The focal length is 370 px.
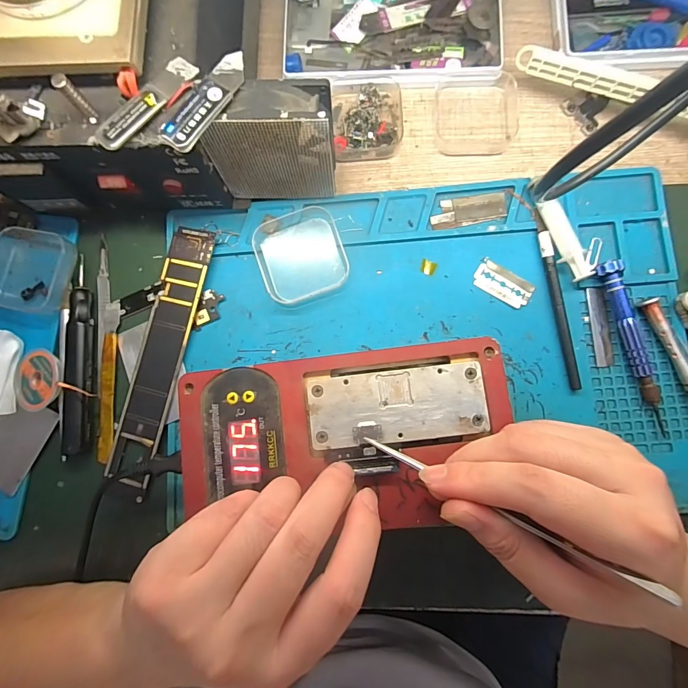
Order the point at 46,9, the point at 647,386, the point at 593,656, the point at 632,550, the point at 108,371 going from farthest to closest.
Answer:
1. the point at 593,656
2. the point at 108,371
3. the point at 647,386
4. the point at 46,9
5. the point at 632,550

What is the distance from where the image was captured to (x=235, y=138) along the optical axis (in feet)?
0.726

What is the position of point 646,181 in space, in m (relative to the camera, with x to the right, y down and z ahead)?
(0.227, -0.122, 0.275)

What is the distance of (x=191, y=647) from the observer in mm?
137

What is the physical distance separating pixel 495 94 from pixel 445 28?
7.1 cm

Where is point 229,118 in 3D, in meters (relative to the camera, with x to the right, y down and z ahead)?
(-0.065, -0.129, 0.210)

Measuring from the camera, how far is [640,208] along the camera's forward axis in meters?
0.275

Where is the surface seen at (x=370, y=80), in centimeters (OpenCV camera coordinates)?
(2.1, -21.2, 29.6)

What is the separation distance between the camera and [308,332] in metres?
0.279

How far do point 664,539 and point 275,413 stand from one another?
180mm

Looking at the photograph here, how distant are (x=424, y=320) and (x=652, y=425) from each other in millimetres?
172

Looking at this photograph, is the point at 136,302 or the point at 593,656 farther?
the point at 593,656

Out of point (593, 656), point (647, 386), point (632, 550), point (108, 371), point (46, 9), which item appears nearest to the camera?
point (632, 550)

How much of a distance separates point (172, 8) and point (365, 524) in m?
0.310

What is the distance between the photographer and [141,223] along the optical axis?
29.7cm

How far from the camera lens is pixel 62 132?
8.51 inches

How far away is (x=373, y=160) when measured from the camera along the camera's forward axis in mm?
298

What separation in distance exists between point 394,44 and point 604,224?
8.80 inches

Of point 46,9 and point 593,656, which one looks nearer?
point 46,9

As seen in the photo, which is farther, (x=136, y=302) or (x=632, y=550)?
(x=136, y=302)

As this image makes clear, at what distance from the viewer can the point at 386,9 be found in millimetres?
306

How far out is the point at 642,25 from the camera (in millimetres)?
291

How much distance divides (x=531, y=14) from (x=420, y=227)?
21.1cm
